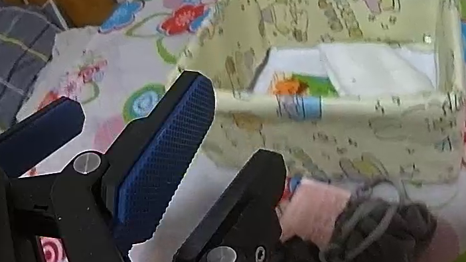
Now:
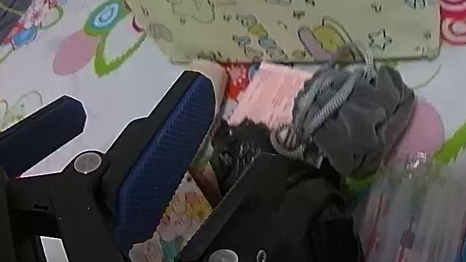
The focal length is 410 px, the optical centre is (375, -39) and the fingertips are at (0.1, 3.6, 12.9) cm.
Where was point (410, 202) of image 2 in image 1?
out of view
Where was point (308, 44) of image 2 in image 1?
[346, 170]
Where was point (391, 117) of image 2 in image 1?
[419, 244]
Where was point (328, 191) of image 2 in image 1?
out of view
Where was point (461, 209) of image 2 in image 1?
out of view
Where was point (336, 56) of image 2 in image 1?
[370, 180]
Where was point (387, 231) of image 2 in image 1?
out of view
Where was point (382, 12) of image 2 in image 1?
[414, 153]
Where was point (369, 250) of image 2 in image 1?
out of view
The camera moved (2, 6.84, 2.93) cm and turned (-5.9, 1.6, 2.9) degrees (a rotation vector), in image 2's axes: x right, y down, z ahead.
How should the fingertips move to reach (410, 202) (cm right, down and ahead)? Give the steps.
Match in image 1: out of view, so can't triangulate
Depth ≈ 16.7 cm
Right of the camera ≈ 1.7 cm
Down from the camera ≈ 11.3 cm
Offset = (right, down, depth) − fingertips = (1.7, 11.3, 16.7) − (0.1, 3.6, 12.9) = (1.6, 7.7, 3.8) cm
Would the fingertips close on that exact spot? no
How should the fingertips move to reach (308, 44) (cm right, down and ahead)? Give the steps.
Match in image 1: (346, 170)
Lens distortion: too large to triangulate
Depth ≈ 24.0 cm
Right of the camera ≈ -4.0 cm
Down from the camera ≈ 5.0 cm
Offset = (right, down, depth) − fingertips = (-4.0, 5.0, 24.0) − (0.1, 3.6, 12.9) = (-4.1, 1.4, 11.1) cm
Would the fingertips close on that exact spot? no
